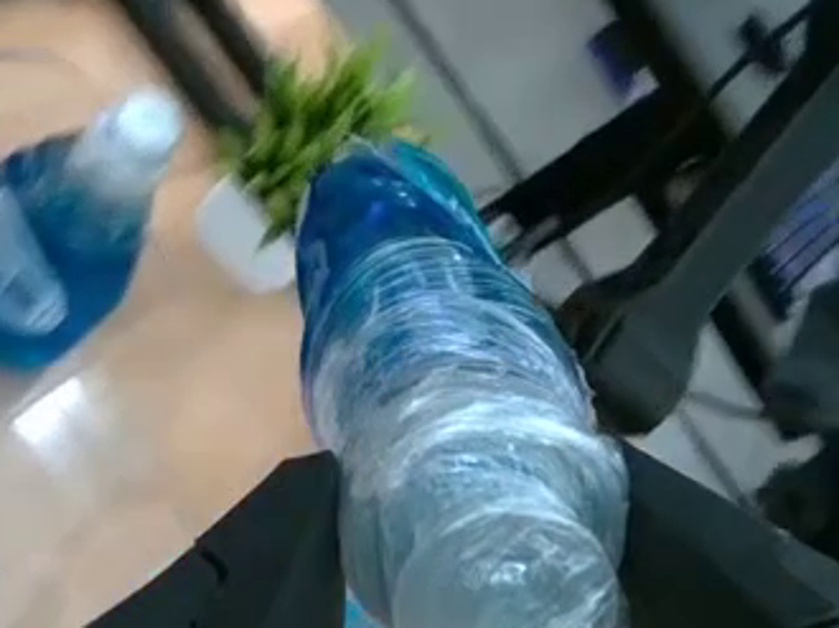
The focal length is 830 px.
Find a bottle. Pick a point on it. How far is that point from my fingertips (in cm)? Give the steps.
Where the fingertips would meet: at (454, 468), depth ≈ 11.0 cm
Bottle: at (80, 179), depth ≈ 28.6 cm
Forward = object depth − fingertip depth = 28.6 − 11.0 = 17.6 cm
Right of the fingertips ≈ -11.4 cm
Down from the fingertips ≈ -7.0 cm
Distance = √(forward² + right² + down²) = √(17.6² + (-11.4)² + (-7.0)²) = 22.1 cm
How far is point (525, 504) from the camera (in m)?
0.082
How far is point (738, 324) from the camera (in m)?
0.812
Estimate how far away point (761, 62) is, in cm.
82.1
